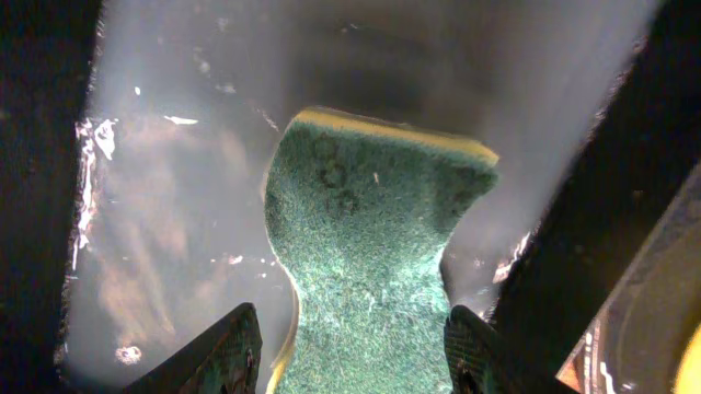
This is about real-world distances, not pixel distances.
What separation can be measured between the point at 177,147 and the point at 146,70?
1.05 inches

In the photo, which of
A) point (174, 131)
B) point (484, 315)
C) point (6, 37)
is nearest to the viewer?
point (6, 37)

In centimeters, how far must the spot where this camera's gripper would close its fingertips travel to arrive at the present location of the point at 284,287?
5.8

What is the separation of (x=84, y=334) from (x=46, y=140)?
86 millimetres

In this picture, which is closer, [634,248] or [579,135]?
[634,248]

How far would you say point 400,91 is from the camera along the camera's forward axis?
0.122 meters

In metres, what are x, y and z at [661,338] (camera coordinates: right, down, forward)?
(0.136, 0.063, 0.157)

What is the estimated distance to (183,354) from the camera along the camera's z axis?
6.5cm

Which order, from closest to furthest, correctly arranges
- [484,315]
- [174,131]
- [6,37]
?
[6,37] → [174,131] → [484,315]

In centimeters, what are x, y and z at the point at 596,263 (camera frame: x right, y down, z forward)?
(8.1, 2.2, 11.9)

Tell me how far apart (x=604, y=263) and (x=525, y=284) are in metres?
0.032

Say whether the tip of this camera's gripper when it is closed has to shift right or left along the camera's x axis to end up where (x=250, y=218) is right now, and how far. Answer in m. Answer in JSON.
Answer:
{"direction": "left", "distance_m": 0.039}

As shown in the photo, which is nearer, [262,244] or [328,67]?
[328,67]

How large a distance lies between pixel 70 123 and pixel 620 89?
0.189 m

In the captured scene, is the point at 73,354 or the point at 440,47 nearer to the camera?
the point at 440,47

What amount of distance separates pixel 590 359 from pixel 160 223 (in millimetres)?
193

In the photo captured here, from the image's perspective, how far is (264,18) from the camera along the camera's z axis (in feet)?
0.373

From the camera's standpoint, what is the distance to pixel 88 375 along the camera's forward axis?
0.157 metres

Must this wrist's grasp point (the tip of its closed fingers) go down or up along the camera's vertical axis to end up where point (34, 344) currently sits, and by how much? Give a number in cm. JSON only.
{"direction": "down", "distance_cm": 2.4}

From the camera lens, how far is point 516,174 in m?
0.133

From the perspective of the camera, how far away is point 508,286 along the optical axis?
0.148 metres

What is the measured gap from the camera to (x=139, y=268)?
5.54 inches

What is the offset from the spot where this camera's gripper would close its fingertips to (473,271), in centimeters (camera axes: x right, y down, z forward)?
(4.9, -0.3, 5.1)

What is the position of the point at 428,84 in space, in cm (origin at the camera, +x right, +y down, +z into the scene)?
(2.5, -3.9, 12.2)

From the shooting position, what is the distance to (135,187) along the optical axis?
130 millimetres

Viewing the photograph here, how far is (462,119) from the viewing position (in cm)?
12.6

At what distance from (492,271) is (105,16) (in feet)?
0.543
